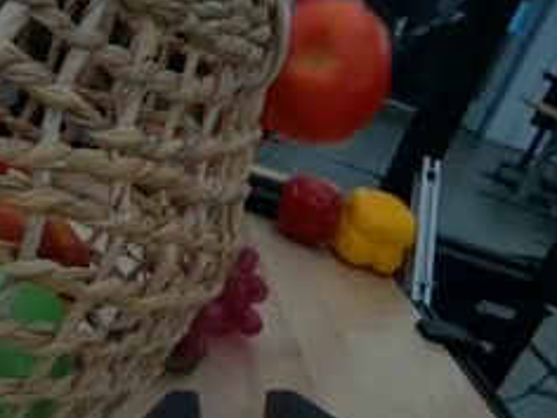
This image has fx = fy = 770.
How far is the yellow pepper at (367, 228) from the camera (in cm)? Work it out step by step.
Physical span: about 6.9 cm
Edges: (341, 220), (411, 241)
Apparent span = sqrt((411 - 341)^2 + (241 - 220)^2) = 73 px
Distance from the camera = focal length * physical span / apparent span = 770 * 6.9 / 73 = 72.8 cm
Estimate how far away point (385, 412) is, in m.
0.473
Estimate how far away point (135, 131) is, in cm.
23.4
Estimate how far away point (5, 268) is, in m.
0.212
